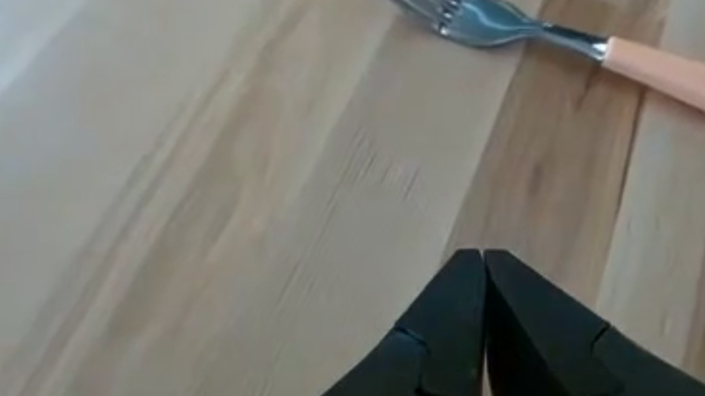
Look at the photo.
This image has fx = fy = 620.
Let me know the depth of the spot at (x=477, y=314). The camera is 8 cm from the spot at (x=477, y=314).
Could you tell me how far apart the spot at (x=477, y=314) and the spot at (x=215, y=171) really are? 12 cm or so.
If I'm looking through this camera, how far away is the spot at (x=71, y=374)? Around 16 cm.
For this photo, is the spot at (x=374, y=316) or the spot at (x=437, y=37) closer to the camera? The spot at (x=374, y=316) is closer to the camera.
